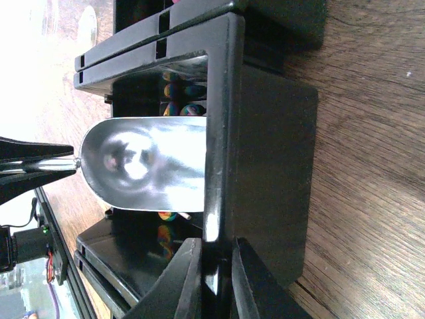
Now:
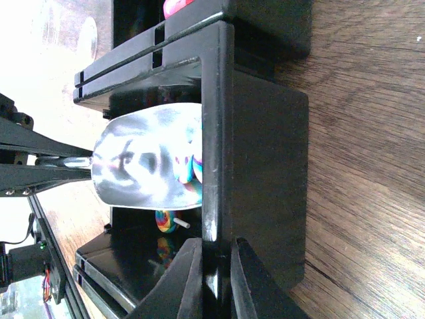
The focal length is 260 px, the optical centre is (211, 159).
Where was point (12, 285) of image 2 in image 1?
[17, 264]
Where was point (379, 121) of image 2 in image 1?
[365, 151]
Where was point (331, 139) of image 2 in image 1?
[319, 163]
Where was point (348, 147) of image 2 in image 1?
[334, 173]
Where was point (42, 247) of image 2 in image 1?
[45, 231]
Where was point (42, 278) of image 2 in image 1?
[46, 259]
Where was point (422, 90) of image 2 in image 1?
[407, 126]
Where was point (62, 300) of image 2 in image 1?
[65, 281]
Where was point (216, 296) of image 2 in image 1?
moved
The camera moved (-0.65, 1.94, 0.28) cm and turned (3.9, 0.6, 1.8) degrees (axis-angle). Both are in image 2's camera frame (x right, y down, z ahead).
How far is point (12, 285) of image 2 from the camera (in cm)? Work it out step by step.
Same point in image 1: (17, 264)
Lens distortion: small
Corrected for the turn = (17, 264) rotated by (-3.9, -0.6, -1.8) degrees = (10, 293)
Disparity in y = 293 - 285 = 8 px, too small to triangulate
Depth ≈ 78.6 cm
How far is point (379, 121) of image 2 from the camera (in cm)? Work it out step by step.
Same point in image 1: (365, 151)
Lens distortion: small
Corrected for the turn = (365, 151) rotated by (-3.9, -0.6, -1.8) degrees = (361, 164)
Disparity in y = 164 - 121 = 43 px
Pixels from centre = 164 - 159 = 5 px
Depth = (focal length * move down - pixels from centre * move ahead) / disparity = (260 * 1.94 - 5 * 0.28) / 43 = (504.4 - 1.4) / 43 = 503 / 43 = 11.7 cm
